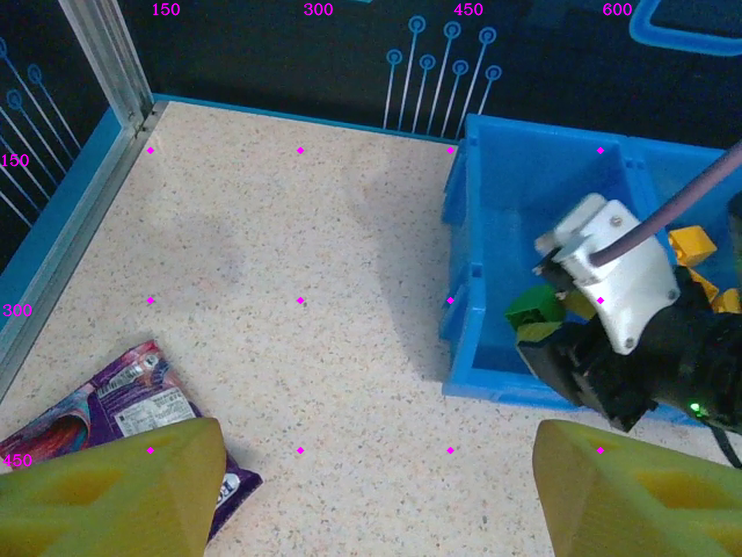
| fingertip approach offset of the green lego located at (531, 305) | 229 millimetres. |
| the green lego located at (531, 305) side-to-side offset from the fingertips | 116 millimetres right. |
